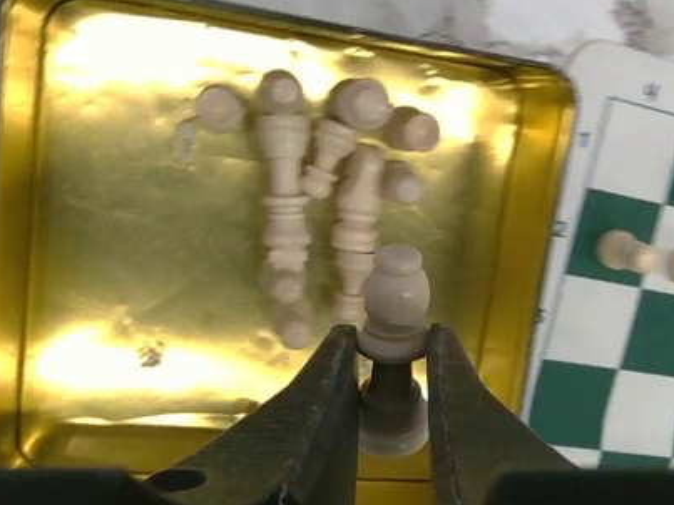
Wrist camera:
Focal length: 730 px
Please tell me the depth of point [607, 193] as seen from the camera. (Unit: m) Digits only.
0.288
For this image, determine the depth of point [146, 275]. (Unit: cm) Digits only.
27.0
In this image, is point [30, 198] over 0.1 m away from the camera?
Yes.
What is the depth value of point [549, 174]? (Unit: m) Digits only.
0.235
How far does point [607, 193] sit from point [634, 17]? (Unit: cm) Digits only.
7.1
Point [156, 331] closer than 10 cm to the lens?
No.
